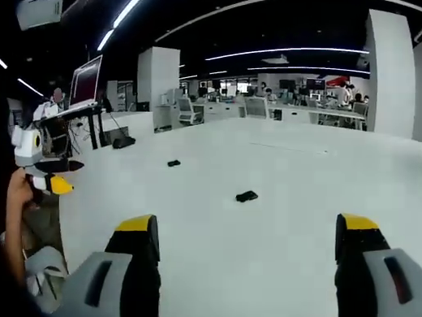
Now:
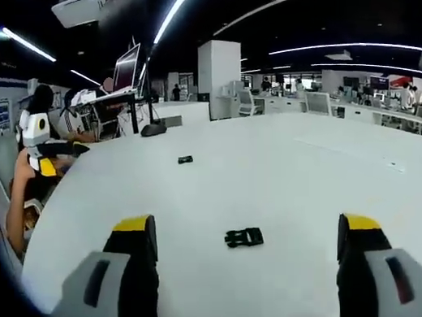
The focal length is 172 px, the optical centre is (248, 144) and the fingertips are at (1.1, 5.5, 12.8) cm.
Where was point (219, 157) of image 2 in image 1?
[197, 161]
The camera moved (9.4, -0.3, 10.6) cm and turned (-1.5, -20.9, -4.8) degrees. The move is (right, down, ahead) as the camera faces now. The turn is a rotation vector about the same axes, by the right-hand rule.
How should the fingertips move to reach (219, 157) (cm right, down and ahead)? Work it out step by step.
In image 1: (197, 161)
Lens distortion: small
Corrected for the turn = (197, 161) rotated by (1.5, 20.9, 4.8) degrees = (260, 154)
Disparity in x = 260 - 219 = 41 px
Pixels from centre = 260 - 248 = 12 px
Depth = (focal length * move right - pixels from centre * move ahead) / disparity = (172 * 9.4 - 12 * 10.6) / 41 = (1616.8 - 127.2) / 41 = 1489.6 / 41 = 36.3 cm
Right of the camera = (x - centre x) * depth / focal length = (219 - 248) * 36.3 / 172 = -6.1 cm
Down from the camera = (y - centre y) * depth / focal length = (157 - 144) * 36.3 / 172 = 2.7 cm
Offset = (right, down, depth) - fingertips = (-6.1, 2.7, 36.3) - (1.1, 5.5, 12.8) = (-7.2, -2.8, 23.5) cm
Would the fingertips close on that exact spot? no
